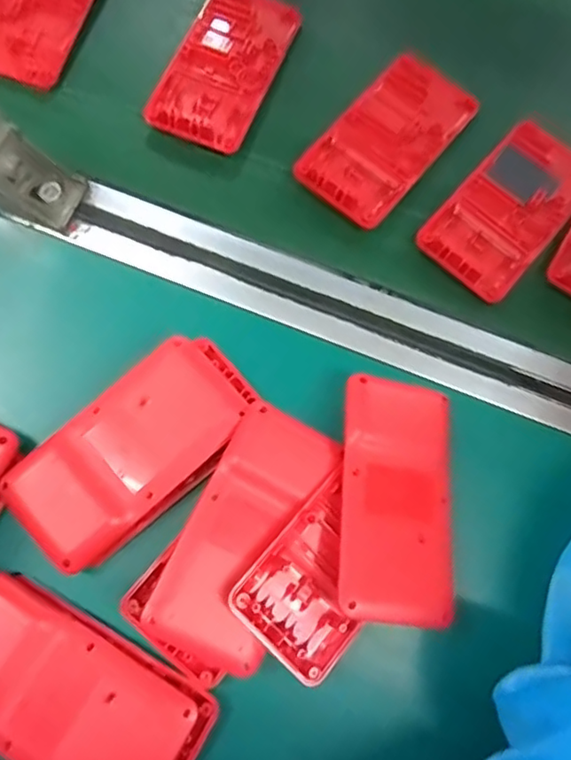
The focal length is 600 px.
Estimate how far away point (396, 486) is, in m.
0.288
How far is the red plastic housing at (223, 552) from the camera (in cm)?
28.8
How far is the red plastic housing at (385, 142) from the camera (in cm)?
36.8
